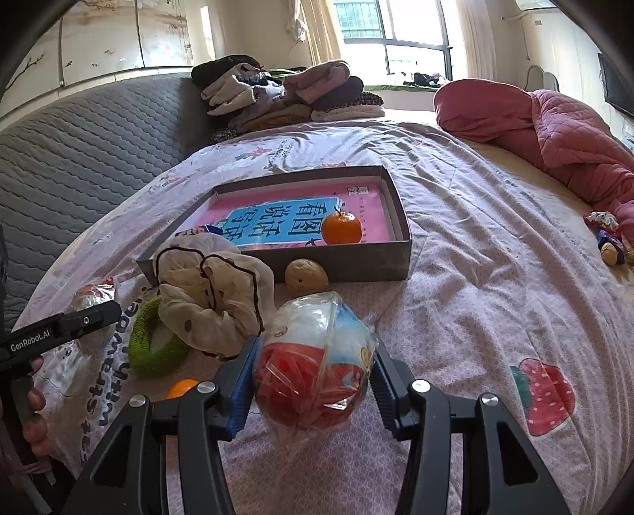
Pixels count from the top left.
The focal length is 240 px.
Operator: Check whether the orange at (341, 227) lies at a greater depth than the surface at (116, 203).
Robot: No.
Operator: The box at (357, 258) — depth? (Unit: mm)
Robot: 191 millimeters.
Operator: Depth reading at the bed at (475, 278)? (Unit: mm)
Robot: 184 millimeters.
